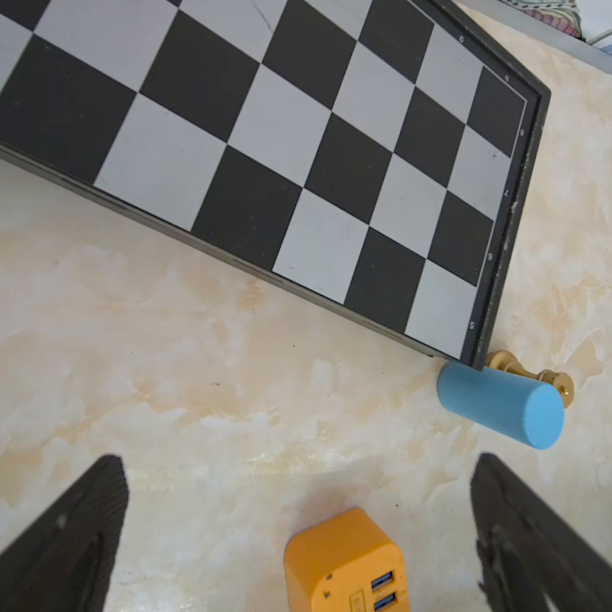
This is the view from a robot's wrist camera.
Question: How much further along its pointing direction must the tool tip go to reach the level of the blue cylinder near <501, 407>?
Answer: about 3.5 inches

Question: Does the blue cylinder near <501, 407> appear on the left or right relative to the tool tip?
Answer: right

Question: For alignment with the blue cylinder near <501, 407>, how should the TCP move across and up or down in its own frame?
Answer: 3.9 inches to the right, 2.9 inches down

